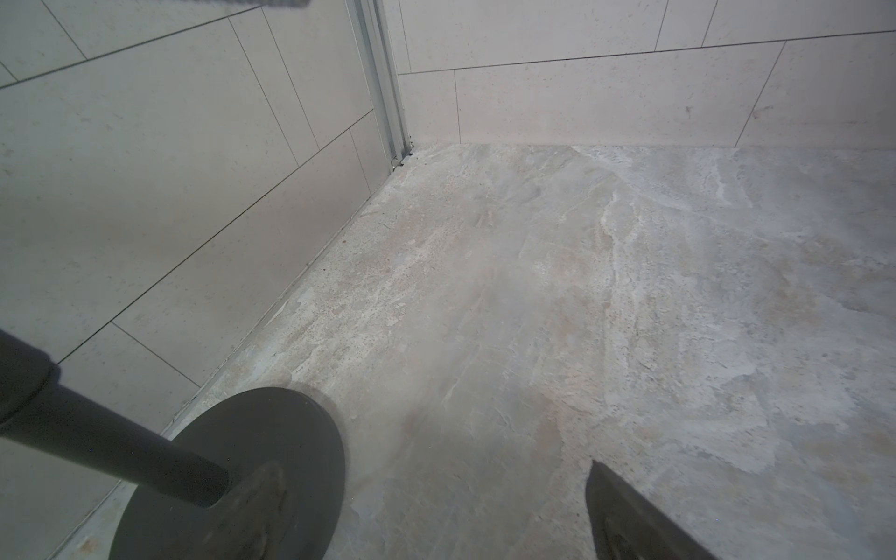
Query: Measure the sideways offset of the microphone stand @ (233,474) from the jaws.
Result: left 10.4 cm
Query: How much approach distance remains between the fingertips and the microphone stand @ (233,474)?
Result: 4.2 cm
